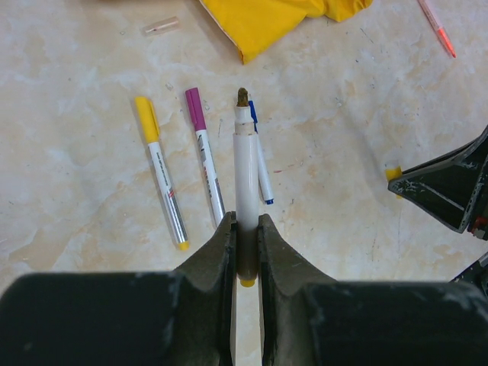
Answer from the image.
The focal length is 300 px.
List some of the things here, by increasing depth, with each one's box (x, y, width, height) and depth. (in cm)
yellow marker: [134, 97, 55, 153], 26.0 cm
purple marker: [185, 88, 40, 138], 27.5 cm
yellow cloth: [200, 0, 173, 63], 28.0 cm
clear plastic cap: [141, 17, 38, 20], 28.2 cm
blue marker: [249, 100, 25, 105], 29.6 cm
orange pen: [418, 0, 39, 58], 39.9 cm

